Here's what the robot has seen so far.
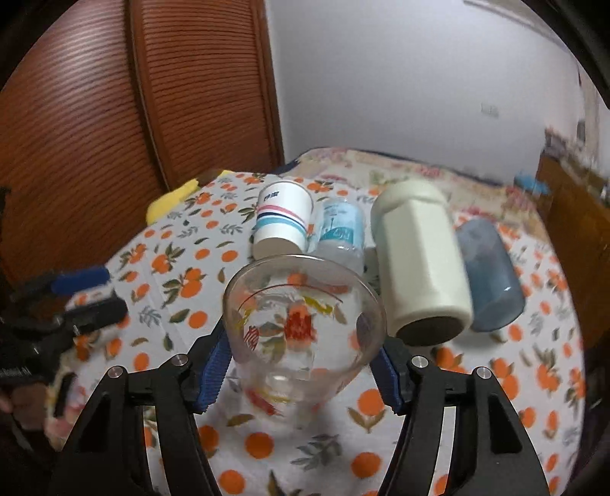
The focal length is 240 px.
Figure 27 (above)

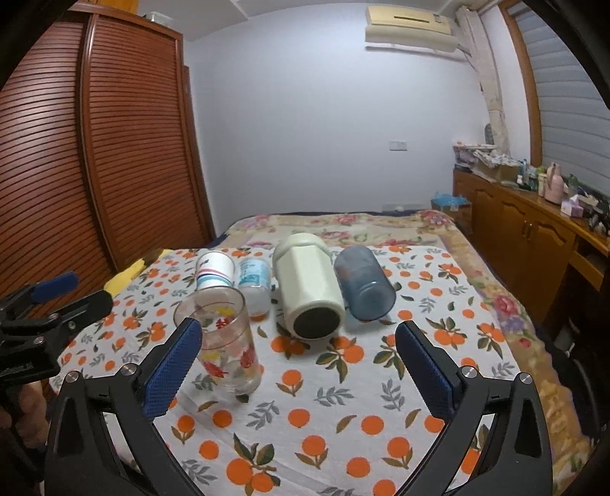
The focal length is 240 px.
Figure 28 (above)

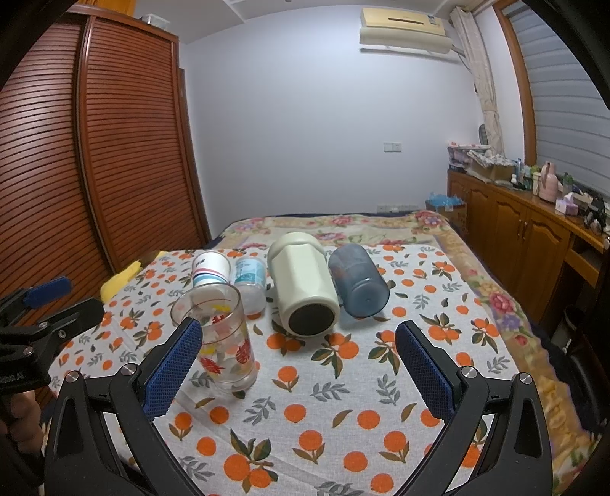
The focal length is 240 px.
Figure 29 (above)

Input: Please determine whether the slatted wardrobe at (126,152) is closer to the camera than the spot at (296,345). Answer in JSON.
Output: {"estimate": false}
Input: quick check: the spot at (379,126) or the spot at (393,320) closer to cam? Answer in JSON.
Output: {"estimate": "spot at (393,320)"}
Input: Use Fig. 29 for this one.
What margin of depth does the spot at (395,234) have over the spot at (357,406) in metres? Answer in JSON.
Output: {"estimate_m": 1.00}
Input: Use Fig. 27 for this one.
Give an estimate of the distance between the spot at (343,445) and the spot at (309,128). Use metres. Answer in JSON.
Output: {"estimate_m": 2.36}
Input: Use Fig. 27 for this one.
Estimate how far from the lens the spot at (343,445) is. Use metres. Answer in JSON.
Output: {"estimate_m": 0.12}
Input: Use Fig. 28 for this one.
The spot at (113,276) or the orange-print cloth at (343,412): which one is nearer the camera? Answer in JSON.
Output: {"estimate": "orange-print cloth at (343,412)"}
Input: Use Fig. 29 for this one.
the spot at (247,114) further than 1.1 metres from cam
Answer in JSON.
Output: {"estimate": true}
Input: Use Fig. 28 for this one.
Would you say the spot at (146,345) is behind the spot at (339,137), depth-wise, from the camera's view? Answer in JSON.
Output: {"estimate": false}
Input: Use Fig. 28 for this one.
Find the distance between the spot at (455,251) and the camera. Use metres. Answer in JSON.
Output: {"estimate_m": 0.91}
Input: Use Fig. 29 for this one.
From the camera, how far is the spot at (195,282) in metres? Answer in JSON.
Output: {"estimate_m": 0.33}
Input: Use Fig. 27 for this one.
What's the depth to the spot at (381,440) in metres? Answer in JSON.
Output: {"estimate_m": 0.12}
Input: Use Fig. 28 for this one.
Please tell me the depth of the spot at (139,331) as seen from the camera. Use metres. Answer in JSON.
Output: {"estimate_m": 0.30}
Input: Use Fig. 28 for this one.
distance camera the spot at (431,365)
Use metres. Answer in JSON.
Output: {"estimate_m": 0.07}
